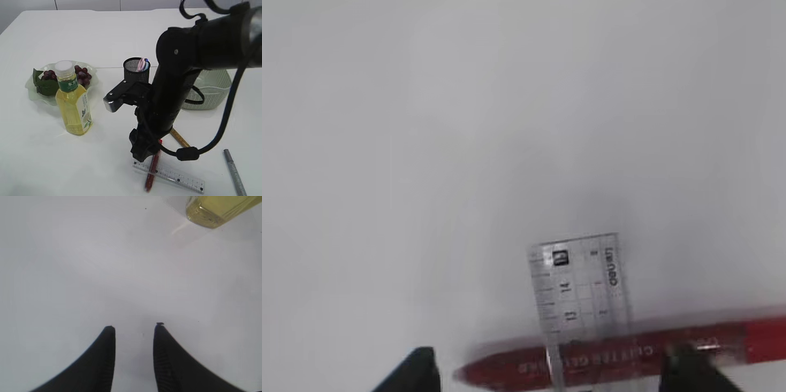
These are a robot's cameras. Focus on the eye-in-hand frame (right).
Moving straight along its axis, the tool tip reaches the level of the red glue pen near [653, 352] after 5.4 centimeters.
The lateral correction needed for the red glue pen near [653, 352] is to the right.
